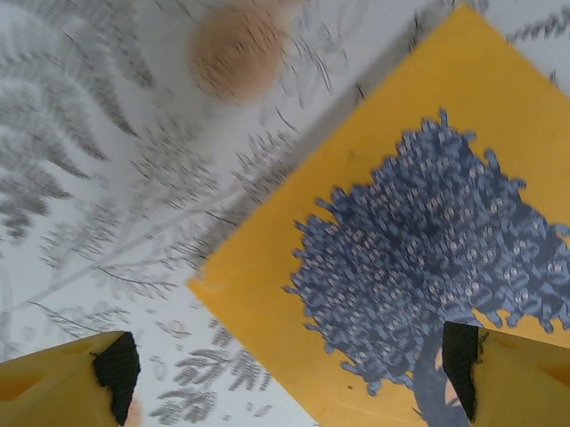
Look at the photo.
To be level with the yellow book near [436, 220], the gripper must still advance 3.8 centimetres.
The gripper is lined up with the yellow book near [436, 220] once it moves 5.1 centimetres right and 1.9 centimetres up.
